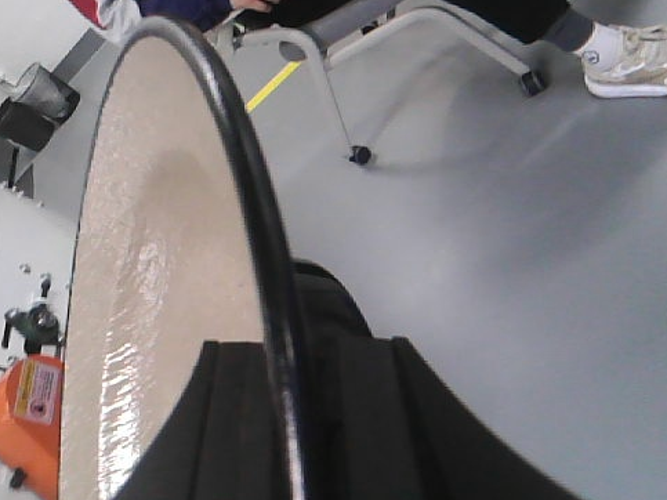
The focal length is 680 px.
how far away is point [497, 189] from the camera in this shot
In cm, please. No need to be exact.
approximately 154 centimeters
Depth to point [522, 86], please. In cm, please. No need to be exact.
approximately 156 centimeters
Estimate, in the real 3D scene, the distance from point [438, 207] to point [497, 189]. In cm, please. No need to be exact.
approximately 15 centimeters
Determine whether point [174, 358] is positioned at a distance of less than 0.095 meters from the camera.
nope
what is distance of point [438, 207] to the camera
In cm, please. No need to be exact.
approximately 163 centimeters
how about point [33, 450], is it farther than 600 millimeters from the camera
yep
